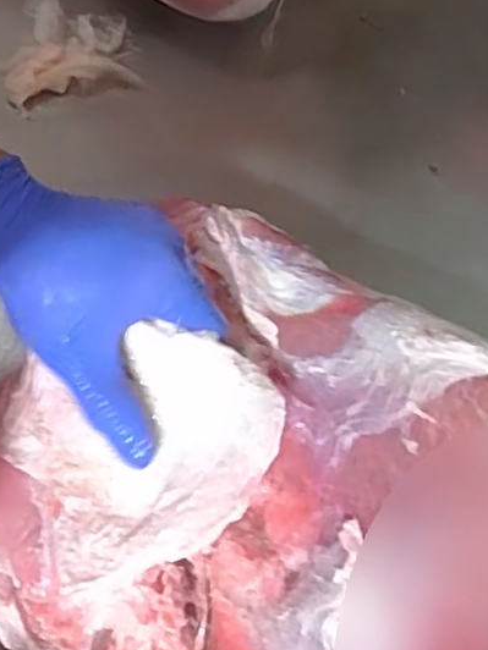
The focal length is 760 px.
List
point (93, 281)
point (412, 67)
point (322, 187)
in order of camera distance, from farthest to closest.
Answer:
point (412, 67), point (322, 187), point (93, 281)

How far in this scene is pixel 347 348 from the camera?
0.448 meters

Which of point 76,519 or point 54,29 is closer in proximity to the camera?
point 76,519

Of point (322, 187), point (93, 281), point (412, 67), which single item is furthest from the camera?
point (412, 67)

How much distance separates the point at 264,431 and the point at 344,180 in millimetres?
439

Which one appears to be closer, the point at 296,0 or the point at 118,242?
the point at 118,242

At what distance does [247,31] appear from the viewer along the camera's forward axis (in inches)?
31.80

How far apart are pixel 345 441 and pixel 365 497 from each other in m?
0.030

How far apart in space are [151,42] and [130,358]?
1.763 feet

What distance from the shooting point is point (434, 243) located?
2.434 feet

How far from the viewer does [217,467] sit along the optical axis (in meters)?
0.366

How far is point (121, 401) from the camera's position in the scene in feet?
1.208

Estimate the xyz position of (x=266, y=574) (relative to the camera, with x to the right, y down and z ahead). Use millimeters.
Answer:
(9, 119, 391)

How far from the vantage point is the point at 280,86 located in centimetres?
78.9

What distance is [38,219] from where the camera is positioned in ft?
1.166

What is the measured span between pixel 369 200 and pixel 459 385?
33.7cm

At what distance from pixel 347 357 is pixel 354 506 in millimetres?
83

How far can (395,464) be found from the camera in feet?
1.353

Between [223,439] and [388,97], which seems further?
[388,97]

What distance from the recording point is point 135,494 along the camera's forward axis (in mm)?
378

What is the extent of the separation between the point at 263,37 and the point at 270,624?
2.050ft

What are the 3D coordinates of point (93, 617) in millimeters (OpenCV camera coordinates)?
(-75, 140, 385)

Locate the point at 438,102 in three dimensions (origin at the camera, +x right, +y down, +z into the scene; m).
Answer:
(0.205, -0.239, 0.813)
